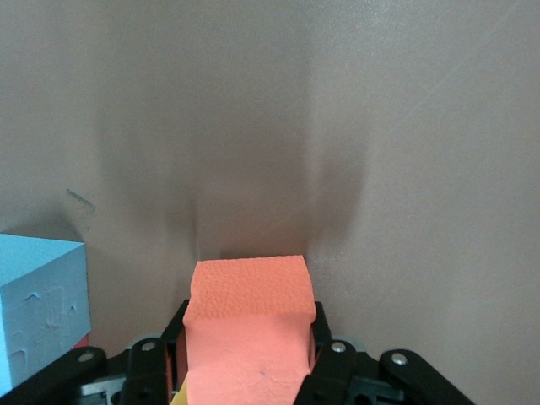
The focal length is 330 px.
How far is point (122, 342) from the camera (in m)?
0.212
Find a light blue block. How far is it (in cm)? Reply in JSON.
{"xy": [44, 286], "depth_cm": 16.9}
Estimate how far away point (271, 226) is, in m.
0.186
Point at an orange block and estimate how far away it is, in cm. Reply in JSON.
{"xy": [250, 315], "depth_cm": 13.2}
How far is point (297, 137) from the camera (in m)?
0.174
